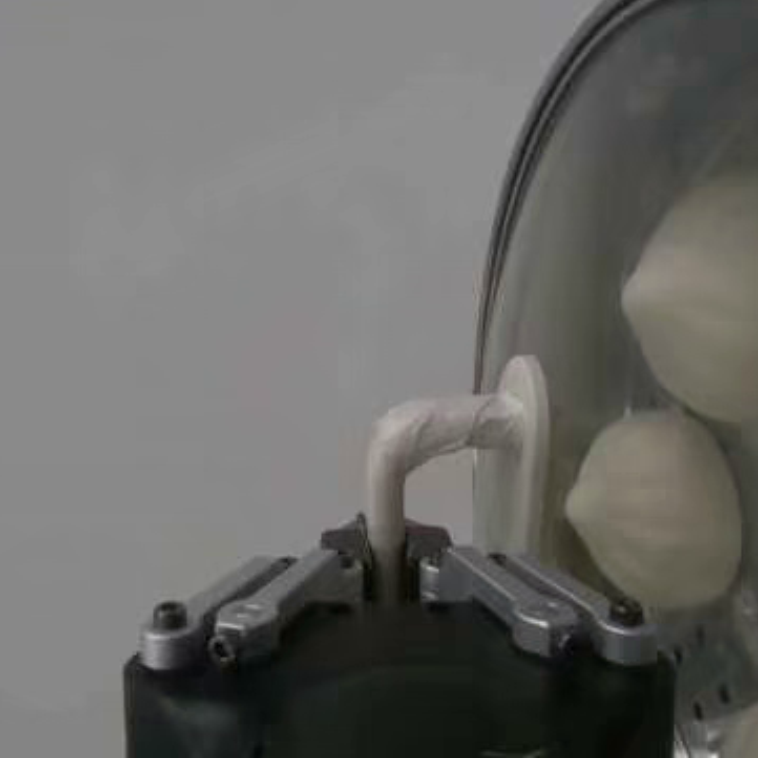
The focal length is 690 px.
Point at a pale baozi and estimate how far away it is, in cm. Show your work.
Position in the image: (654, 500)
Edges: (613, 424), (701, 601)
Size in pixels = sqrt((701 - 613)^2 + (601 - 424)^2) = 198 px
True size: about 7.0 cm
Distance = focal length * true size / size in pixels = 690 * 7.0 / 198 = 24.4 cm
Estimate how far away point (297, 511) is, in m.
0.486
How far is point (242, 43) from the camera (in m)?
0.453
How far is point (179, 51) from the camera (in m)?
0.449
